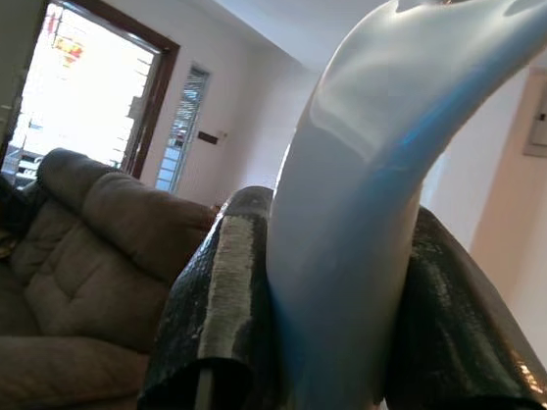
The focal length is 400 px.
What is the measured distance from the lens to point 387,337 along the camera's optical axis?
0.200ft

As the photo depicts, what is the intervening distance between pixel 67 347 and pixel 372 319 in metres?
1.030

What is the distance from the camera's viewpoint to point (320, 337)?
2.32 inches

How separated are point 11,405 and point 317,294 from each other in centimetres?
96.9

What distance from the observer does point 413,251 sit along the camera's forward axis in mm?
63

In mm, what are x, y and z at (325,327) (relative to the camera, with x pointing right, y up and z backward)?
(8, -18, -58)

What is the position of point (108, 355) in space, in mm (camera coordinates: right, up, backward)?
(-391, -356, -928)

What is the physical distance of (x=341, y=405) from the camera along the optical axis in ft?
0.208

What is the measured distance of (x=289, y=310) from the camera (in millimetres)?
59

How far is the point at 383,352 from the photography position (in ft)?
0.203

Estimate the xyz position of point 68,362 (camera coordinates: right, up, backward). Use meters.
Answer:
(-0.452, -0.346, -0.860)

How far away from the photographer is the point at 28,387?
2.606ft

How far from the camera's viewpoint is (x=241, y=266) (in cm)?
6.1

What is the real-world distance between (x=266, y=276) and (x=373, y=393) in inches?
1.03

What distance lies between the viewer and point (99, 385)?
0.871 meters

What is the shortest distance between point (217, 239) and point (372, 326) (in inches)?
1.09
